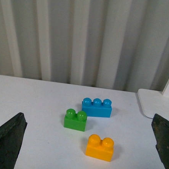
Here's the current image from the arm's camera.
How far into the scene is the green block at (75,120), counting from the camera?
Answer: 0.432 metres
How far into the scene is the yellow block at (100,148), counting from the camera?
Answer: 0.360 metres
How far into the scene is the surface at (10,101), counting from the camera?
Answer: 0.536 metres
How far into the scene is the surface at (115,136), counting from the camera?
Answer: 0.446 metres
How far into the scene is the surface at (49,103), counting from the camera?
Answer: 0.545 metres
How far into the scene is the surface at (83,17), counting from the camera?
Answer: 0.566 metres
